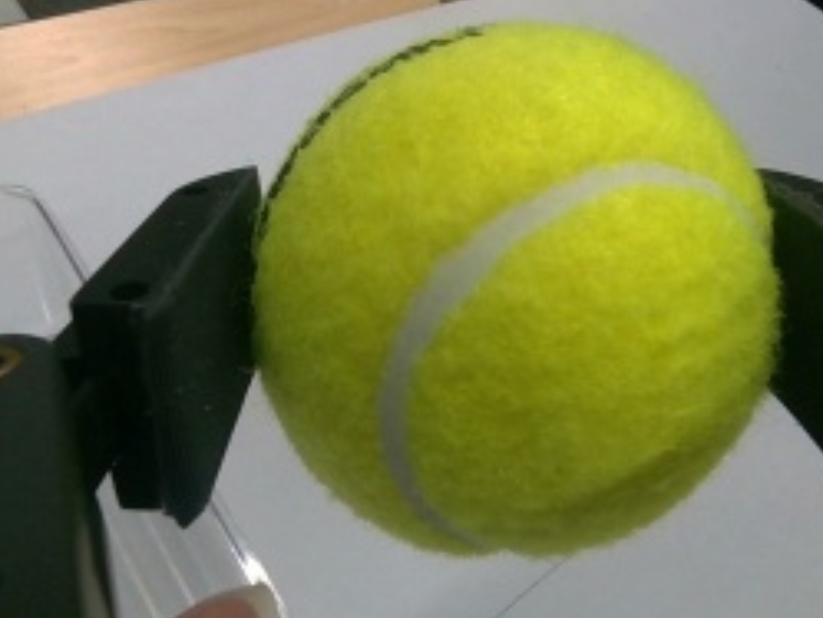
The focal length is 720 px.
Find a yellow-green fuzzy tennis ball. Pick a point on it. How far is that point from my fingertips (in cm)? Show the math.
Where the fingertips would meet: pixel (488, 250), depth ≈ 10.8 cm
Yellow-green fuzzy tennis ball: pixel (517, 279), depth ≈ 7.3 cm
Ahead = object depth − fingertip depth = 7.3 − 10.8 = -3.5 cm
Right of the fingertips ≈ 0.2 cm
Down from the fingertips ≈ 0.4 cm
Straight-line distance = √(ahead² + right² + down²) = √((-3.5)² + 0.2² + 0.4²) = 3.5 cm
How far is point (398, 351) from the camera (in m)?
0.077
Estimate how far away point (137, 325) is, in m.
0.073
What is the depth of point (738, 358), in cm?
8.4
